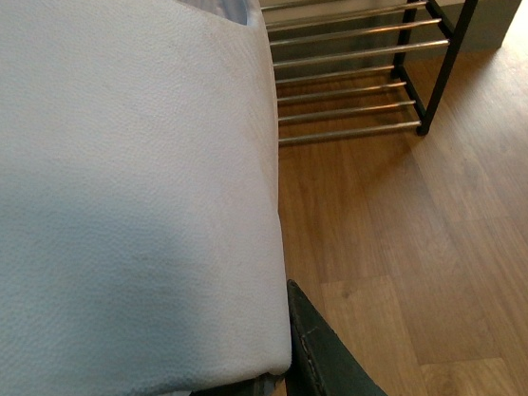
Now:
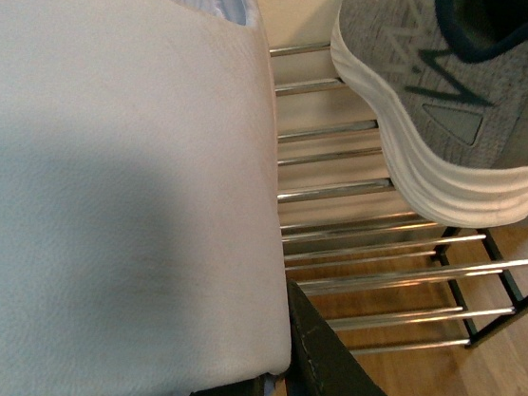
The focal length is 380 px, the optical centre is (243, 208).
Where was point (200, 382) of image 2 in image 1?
moved
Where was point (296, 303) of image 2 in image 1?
on the gripper
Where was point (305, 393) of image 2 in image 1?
on the gripper
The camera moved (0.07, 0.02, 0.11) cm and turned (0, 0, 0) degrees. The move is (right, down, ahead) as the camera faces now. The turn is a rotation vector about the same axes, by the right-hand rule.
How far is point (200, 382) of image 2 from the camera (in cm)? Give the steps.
Same point in image 1: it moved, so can't triangulate
Depth ≈ 6.2 cm
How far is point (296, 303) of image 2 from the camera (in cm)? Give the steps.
Same point in image 1: it moves with the camera, so can't triangulate
Depth ≈ 7.9 cm
